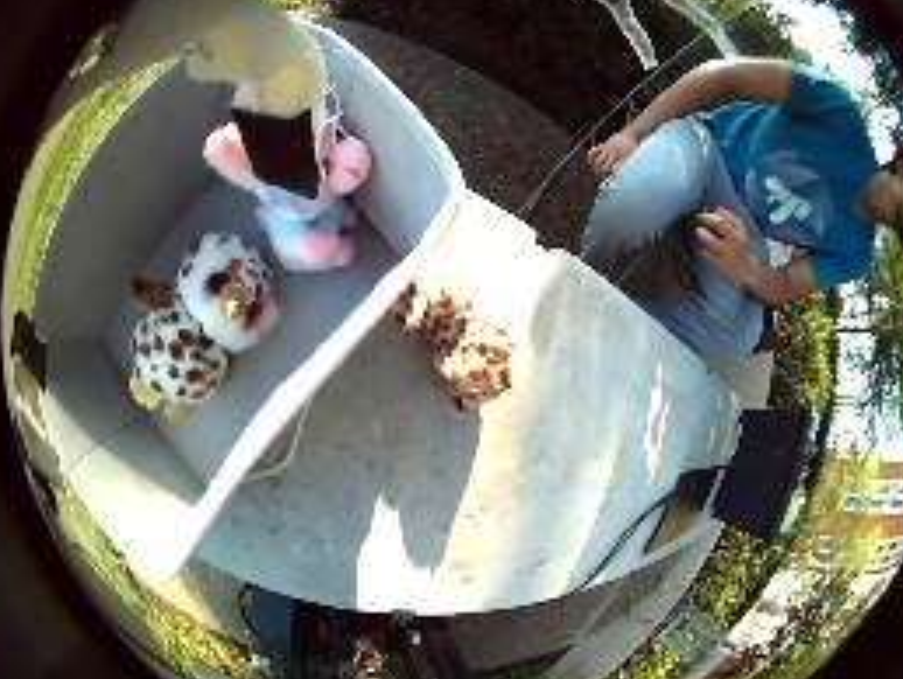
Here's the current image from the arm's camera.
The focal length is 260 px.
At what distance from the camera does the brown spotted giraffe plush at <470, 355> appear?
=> It's about 22.6 cm away.
